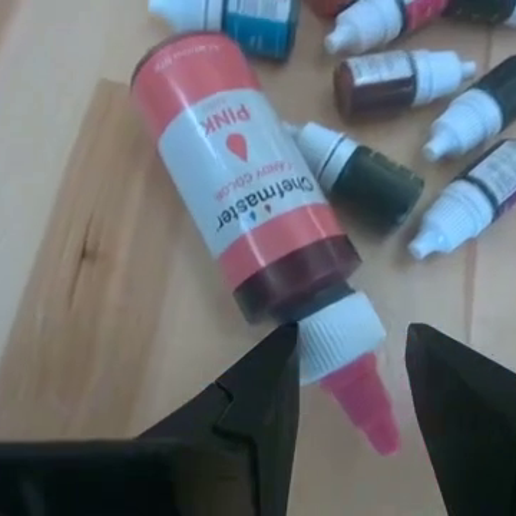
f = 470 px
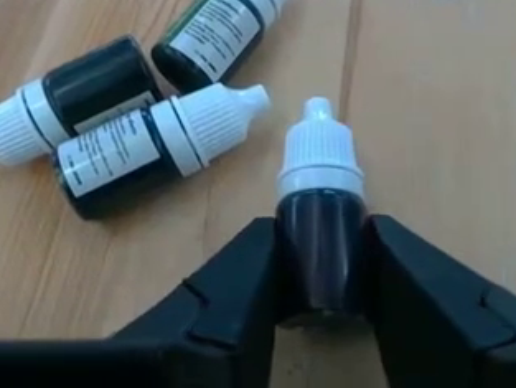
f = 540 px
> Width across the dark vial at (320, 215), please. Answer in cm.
1.6cm
